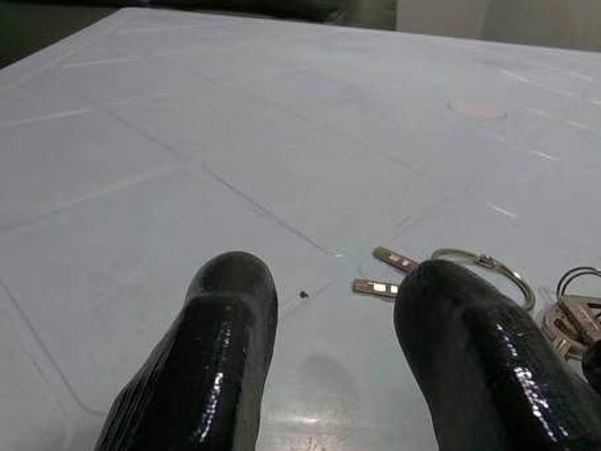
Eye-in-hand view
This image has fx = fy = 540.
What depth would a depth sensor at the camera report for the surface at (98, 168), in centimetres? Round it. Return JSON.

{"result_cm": 27}

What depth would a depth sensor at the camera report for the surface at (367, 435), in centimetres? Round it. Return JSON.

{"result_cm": 14}

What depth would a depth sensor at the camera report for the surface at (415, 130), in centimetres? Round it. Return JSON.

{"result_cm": 38}

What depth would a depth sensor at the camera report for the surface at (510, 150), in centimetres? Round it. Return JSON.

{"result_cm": 36}

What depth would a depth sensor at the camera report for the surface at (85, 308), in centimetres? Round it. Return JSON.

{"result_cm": 17}

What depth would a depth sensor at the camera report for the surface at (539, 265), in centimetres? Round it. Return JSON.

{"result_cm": 22}

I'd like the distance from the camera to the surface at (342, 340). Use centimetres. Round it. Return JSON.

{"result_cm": 17}

